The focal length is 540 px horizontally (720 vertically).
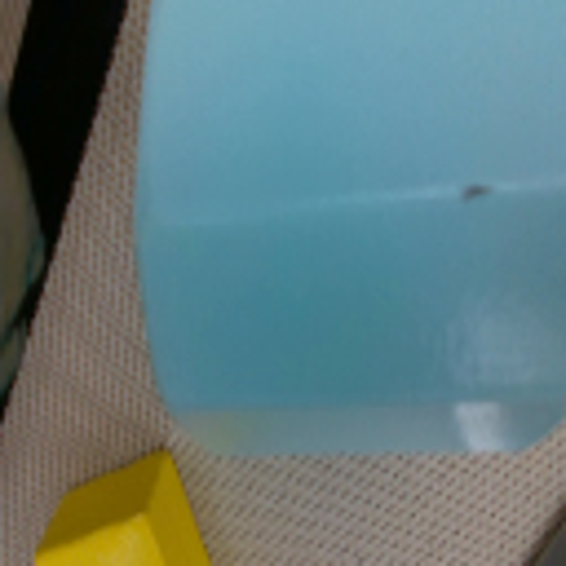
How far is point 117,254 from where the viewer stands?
0.402 feet

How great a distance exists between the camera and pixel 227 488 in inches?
5.79

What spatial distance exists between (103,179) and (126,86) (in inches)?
0.62

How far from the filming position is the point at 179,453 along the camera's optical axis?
0.459 ft

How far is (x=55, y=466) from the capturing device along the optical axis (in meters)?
0.135

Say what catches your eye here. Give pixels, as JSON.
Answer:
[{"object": "pale blue carton", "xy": [355, 223]}]

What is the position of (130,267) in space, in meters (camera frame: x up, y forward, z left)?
(0.004, 0.123, 0.035)

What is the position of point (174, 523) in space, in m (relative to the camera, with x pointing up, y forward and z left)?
(-0.044, 0.134, 0.027)

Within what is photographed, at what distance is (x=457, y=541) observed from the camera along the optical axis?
15.6 cm

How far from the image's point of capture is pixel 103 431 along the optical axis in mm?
134

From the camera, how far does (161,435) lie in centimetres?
13.8

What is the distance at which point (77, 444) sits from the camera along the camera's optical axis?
0.440 feet

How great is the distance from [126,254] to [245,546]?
7.2cm
